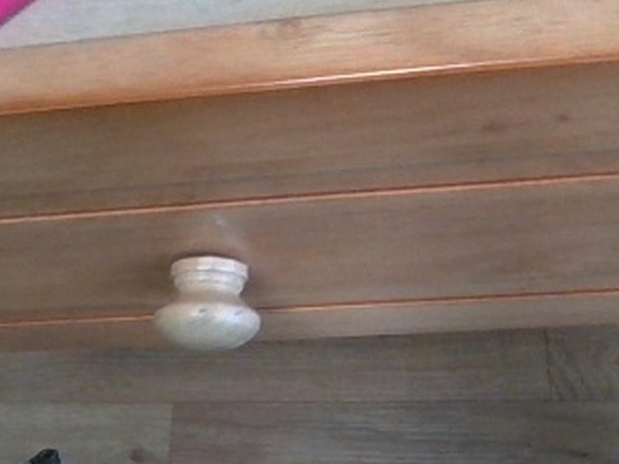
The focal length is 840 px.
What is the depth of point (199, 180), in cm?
16.3
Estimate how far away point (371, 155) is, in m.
0.154
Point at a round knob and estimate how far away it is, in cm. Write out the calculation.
Pixel: (208, 304)
Edge pixels: (208, 256), (208, 350)
Apparent size = 350 − 256 = 94 px
Physical size ≈ 2.2 cm
Distance from the camera = focal length × physical size / apparent size = 840 × 2.2 / 94 = 19.7 cm
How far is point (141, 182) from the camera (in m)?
0.164
